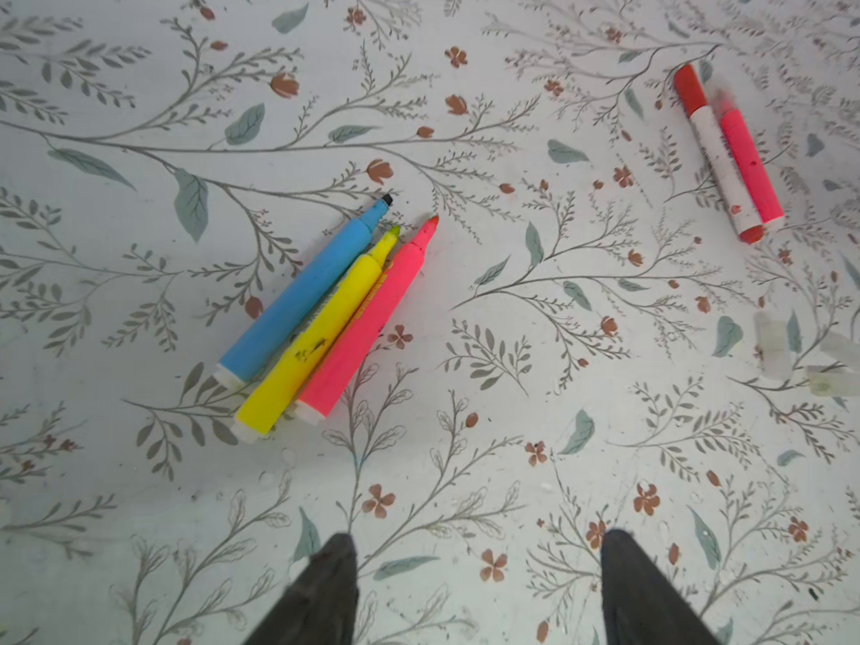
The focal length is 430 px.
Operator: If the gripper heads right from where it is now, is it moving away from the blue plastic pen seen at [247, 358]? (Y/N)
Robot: Y
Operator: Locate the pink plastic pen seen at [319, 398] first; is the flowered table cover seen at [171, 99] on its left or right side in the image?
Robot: left
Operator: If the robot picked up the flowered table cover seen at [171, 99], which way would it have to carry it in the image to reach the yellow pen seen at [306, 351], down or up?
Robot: down
